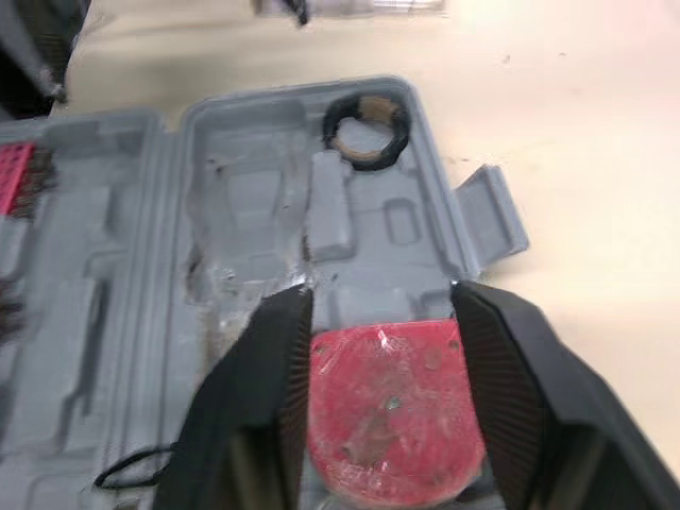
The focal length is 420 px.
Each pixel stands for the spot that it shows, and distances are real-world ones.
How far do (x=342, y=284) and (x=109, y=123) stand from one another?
0.156 metres

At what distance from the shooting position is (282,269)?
0.612 feet

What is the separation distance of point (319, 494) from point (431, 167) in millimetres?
147

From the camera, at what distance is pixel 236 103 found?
8.73 inches

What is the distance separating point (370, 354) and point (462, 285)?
0.072m

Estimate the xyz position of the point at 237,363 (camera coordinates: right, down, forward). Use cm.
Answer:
(-1.7, 1.8, 6.9)

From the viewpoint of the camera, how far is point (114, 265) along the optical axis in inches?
7.42

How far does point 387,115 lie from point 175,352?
155 millimetres

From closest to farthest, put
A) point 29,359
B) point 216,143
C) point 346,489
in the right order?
point 346,489, point 29,359, point 216,143

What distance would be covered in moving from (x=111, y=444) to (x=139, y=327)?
0.142 feet

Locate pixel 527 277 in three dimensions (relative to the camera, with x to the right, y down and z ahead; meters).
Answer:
(0.085, 0.011, 0.191)

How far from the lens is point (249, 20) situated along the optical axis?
0.300 metres

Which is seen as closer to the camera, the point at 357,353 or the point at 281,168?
the point at 357,353

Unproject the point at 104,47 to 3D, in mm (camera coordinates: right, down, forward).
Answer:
(-168, -146, 294)

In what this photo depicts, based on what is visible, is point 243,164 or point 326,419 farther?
point 243,164

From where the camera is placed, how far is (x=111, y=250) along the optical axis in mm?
194

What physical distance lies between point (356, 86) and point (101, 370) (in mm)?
179

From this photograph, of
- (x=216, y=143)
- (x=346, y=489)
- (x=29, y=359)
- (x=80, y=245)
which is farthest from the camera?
(x=216, y=143)

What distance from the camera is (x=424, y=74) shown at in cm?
26.2

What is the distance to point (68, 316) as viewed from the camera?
171 mm

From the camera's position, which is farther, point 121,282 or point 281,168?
point 281,168

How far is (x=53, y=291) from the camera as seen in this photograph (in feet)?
0.609

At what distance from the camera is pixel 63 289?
0.177 m
